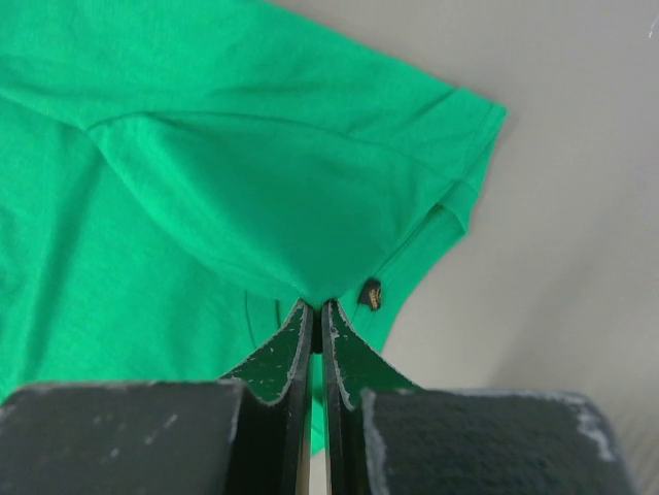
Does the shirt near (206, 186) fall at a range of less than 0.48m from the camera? yes
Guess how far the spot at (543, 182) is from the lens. approximately 0.242m
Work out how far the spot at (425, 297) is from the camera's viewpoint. approximately 0.255m
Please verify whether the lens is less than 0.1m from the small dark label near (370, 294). no
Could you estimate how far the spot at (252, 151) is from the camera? approximately 0.238m
